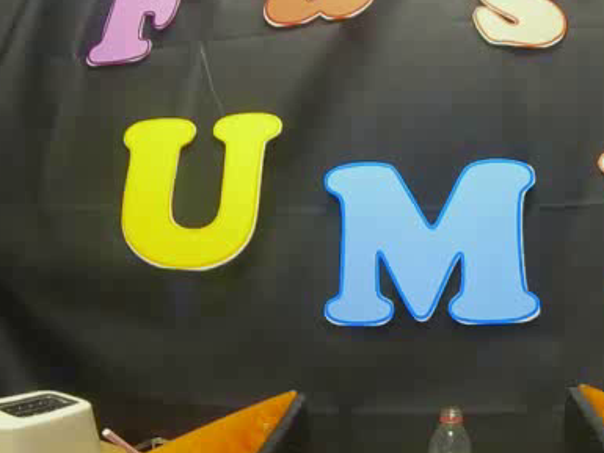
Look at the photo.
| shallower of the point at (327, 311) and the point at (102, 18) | point at (327, 311) |
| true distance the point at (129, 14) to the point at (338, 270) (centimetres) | 81.5 |
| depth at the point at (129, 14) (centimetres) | 103.4 |
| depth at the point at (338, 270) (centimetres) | 82.2 |
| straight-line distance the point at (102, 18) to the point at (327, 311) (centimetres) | 91.1 |
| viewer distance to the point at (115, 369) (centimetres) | 90.3 |
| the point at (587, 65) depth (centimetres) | 74.9 |
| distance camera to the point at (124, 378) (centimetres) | 89.6 |
